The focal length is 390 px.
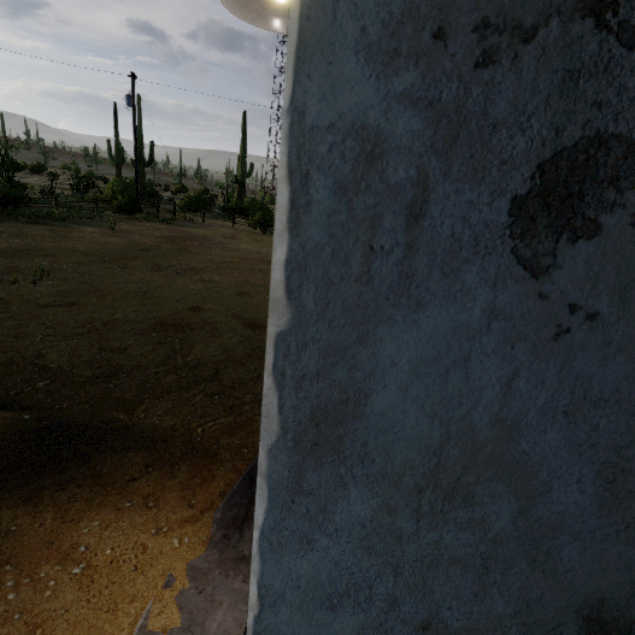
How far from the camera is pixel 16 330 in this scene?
7675 millimetres

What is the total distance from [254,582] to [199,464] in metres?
3.98

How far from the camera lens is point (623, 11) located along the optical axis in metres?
0.50

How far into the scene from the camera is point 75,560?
11.2ft

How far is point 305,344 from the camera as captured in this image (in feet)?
2.58

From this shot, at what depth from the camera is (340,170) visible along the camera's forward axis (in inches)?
26.5

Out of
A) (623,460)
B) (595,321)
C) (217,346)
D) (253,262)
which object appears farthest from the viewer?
(253,262)

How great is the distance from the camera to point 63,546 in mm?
3540

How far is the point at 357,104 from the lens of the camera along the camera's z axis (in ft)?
2.09

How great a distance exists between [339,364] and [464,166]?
0.42 meters

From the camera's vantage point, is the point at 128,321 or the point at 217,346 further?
the point at 128,321

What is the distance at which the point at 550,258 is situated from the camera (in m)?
0.60

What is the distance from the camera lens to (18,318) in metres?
8.28

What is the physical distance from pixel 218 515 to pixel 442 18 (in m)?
4.37

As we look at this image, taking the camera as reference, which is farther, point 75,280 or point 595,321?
point 75,280

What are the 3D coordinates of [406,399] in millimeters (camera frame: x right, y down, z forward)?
(178, 161, 748)

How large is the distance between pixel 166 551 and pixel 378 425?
3.66 meters

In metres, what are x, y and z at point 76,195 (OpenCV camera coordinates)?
(-19.33, -9.84, 32.75)

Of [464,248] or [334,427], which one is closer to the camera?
[464,248]

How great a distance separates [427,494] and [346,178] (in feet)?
2.13

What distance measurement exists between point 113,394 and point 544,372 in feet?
20.9

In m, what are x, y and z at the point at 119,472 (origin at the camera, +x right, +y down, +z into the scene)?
(-2.13, 1.69, 4.36)

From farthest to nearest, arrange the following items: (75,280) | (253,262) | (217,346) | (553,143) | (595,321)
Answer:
(253,262), (75,280), (217,346), (595,321), (553,143)
